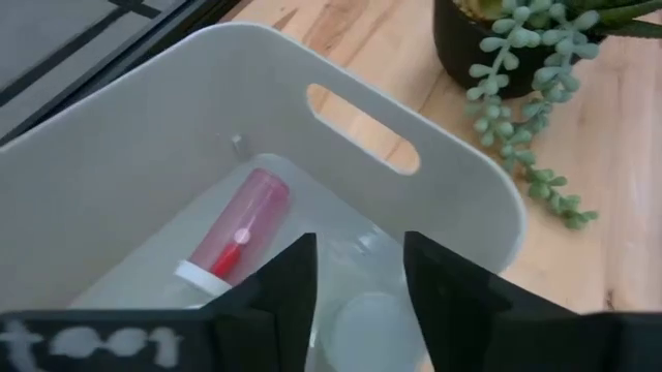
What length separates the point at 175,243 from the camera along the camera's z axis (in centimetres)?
17.3

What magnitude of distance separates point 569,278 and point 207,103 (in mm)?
200

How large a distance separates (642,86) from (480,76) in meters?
0.147

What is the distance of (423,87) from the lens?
23.7cm

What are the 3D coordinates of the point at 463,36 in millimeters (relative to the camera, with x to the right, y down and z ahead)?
(75, -89, 192)

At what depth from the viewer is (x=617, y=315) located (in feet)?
0.117

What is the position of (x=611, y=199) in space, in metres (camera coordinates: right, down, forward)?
(0.163, 0.006, 0.194)

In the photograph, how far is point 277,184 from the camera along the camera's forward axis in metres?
0.182

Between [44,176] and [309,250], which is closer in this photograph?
[309,250]

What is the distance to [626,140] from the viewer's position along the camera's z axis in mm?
216

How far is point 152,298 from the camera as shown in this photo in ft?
0.526

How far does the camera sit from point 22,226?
12.3 centimetres

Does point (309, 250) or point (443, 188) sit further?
point (443, 188)

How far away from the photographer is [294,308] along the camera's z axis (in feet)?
0.232

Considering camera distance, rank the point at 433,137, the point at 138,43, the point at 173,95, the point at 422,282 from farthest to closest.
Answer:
the point at 138,43 > the point at 173,95 > the point at 433,137 > the point at 422,282

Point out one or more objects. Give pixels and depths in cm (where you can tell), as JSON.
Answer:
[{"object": "clear white-capped bottle", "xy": [364, 317]}, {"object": "pink pill bottle", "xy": [240, 229], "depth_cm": 17.3}]

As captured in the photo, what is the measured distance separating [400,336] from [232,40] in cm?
15.1

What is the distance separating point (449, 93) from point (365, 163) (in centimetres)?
11.8
